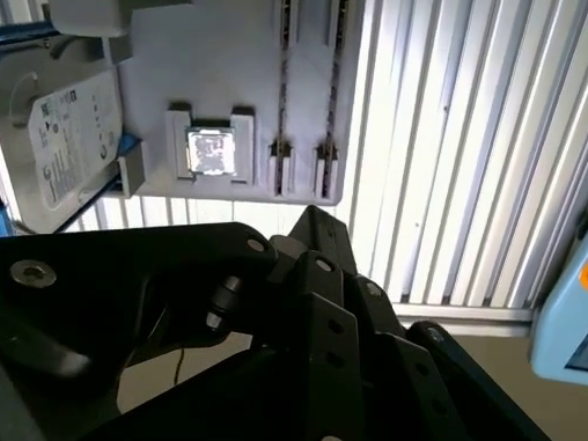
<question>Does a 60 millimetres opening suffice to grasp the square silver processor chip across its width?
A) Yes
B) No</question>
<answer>A</answer>
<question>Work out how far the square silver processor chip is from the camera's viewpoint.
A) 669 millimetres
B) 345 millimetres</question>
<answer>B</answer>
